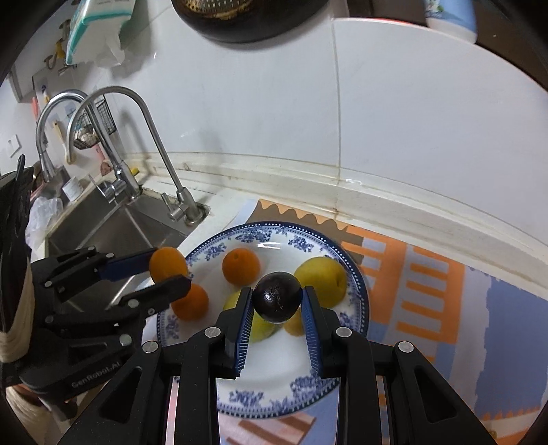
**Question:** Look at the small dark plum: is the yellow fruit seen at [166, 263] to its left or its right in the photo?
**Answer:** Left.

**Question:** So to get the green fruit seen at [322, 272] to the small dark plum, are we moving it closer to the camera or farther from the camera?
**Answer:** Closer.

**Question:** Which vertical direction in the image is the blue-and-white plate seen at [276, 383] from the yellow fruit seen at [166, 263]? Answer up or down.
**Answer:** Down.

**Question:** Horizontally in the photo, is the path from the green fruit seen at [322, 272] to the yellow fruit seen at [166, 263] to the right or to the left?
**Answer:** Left.

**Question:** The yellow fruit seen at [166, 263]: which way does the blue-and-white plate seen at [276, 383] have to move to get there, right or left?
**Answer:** Left.

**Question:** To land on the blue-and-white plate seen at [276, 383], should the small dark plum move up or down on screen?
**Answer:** Down.

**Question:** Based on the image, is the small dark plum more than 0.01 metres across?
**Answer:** Yes.

